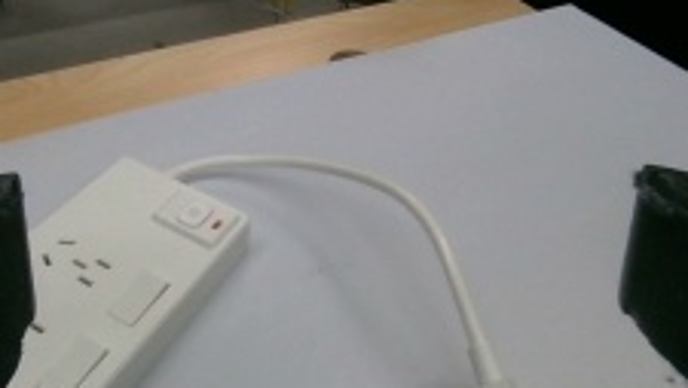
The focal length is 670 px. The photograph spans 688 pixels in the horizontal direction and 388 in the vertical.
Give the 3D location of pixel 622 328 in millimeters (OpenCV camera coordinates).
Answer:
(146, 71, 378)

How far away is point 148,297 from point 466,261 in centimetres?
18.4

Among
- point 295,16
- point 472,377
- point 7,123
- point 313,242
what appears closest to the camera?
point 472,377

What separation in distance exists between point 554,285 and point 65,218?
0.269 metres

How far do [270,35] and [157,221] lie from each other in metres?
0.291

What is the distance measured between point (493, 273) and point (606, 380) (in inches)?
2.99

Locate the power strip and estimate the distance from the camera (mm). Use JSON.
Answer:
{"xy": [114, 303], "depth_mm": 292}

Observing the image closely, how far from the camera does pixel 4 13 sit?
154.1 centimetres

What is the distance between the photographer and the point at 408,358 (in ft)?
1.101

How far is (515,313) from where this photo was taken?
37.1 centimetres

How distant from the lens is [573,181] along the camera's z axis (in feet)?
1.535

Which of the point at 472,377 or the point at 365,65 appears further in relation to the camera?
the point at 365,65

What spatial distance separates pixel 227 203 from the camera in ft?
1.272

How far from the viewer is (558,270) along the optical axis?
0.402 metres

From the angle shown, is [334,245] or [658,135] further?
[658,135]

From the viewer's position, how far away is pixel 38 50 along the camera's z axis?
1.461 meters

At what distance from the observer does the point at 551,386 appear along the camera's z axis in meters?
0.341

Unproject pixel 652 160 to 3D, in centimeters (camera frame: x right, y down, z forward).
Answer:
(21.7, -2.5, 50.3)
